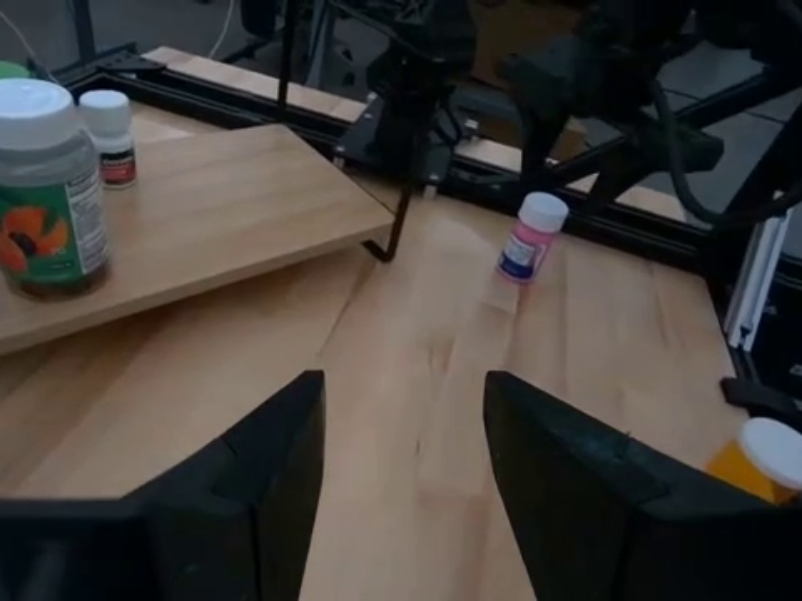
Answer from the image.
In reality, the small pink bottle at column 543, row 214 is 3.5 centimeters wide.
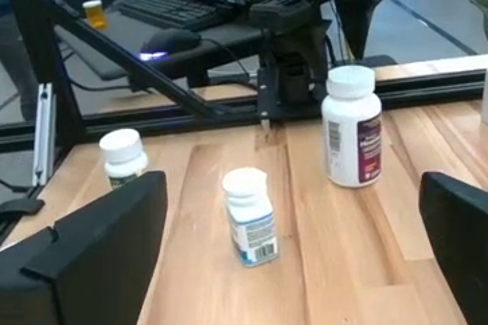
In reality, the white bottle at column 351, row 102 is 6.2 centimeters wide.
